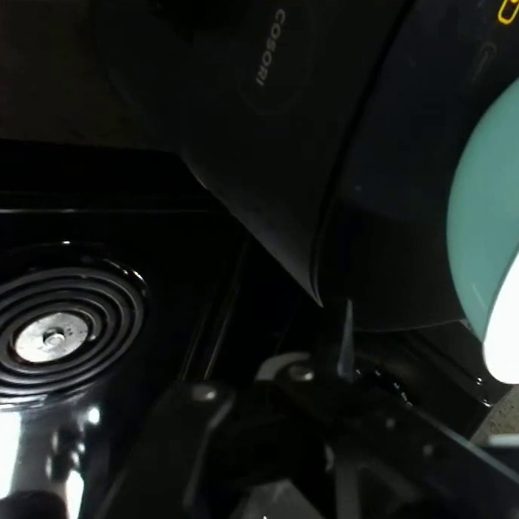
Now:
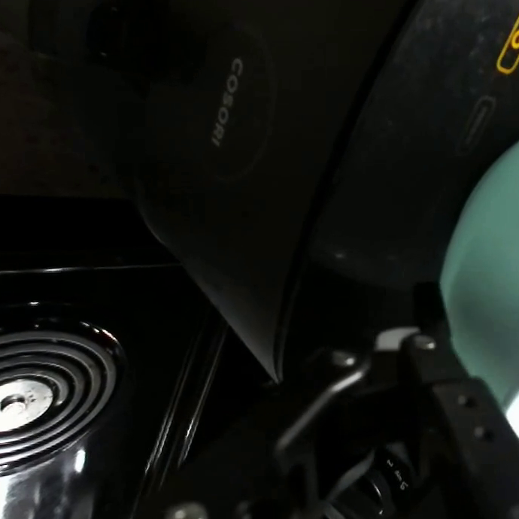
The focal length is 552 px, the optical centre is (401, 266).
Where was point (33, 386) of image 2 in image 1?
[71, 320]
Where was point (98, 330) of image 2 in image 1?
[128, 271]
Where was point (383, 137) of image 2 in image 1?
[406, 72]
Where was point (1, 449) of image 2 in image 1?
[41, 379]
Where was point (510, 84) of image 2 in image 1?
[508, 33]
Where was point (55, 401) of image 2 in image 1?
[89, 335]
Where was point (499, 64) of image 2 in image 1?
[500, 15]
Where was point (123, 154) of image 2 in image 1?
[166, 99]
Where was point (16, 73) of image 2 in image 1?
[58, 28]
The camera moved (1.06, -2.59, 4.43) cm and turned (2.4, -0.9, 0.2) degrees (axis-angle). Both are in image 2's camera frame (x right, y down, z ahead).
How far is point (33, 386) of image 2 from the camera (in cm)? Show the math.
Match in image 1: (71, 320)
Lens distortion: small
Corrected for the turn = (71, 320) rotated by (-2.4, 0.9, -0.2) degrees = (81, 344)
Shift in x = 81 - 33 = 48 px
Pixels from centre = 81 - 401 = -320 px
Depth = (focal length * move right - pixels from centre * move ahead) / shift = (552 * 1.06 - (-320) * 4.43) / 48 = (585.12 - (-1417.6)) / 48 = 2002.72 / 48 = 41.7 cm
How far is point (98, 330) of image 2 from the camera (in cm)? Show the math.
Match in image 1: (128, 271)
Lens distortion: small
Corrected for the turn = (128, 271) rotated by (-2.4, 0.9, -0.2) degrees = (138, 295)
Shift in x = 138 - 98 = 40 px
Pixels from centre = 138 - 401 = -263 px
Depth = (focal length * move right - pixels from centre * move ahead) / shift = (552 * 1.06 - (-263) * 4.43) / 40 = (585.12 - (-1165.09)) / 40 = 1750.21 / 40 = 43.8 cm
